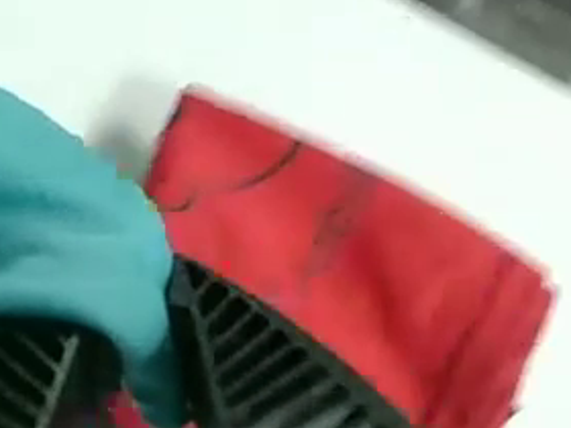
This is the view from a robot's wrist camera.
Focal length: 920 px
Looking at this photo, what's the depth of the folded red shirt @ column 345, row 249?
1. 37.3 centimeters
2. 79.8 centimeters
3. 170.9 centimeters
1.
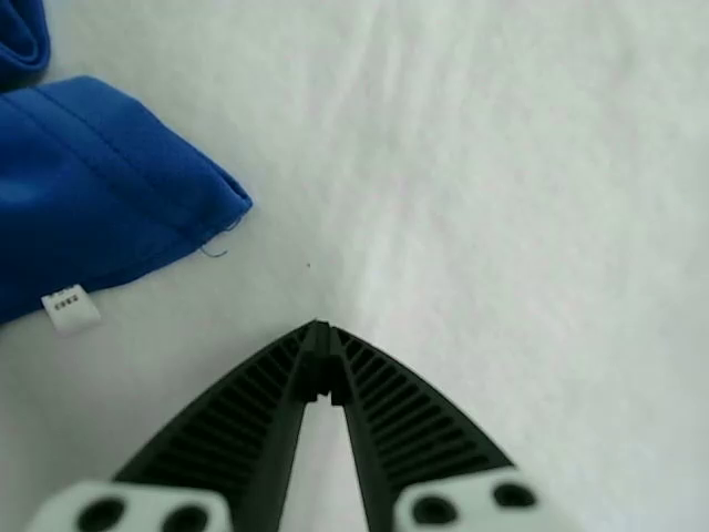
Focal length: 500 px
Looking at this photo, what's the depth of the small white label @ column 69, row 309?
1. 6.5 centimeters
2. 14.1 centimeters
2.
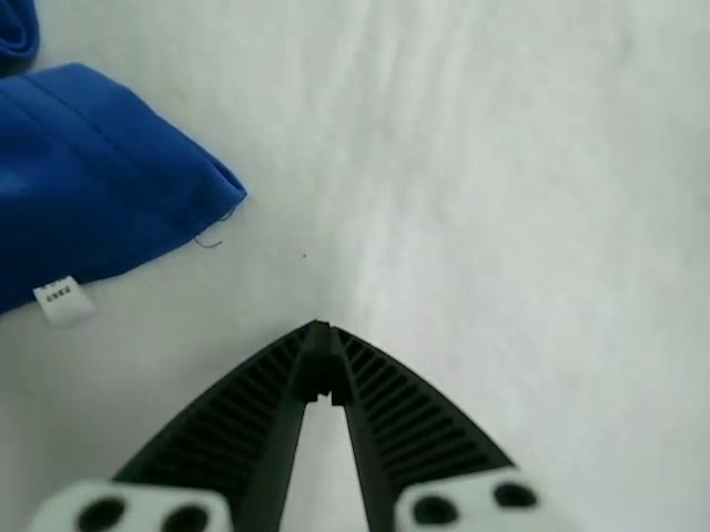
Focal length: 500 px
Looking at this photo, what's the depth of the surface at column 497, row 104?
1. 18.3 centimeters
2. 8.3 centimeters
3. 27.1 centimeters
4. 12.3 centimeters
4.
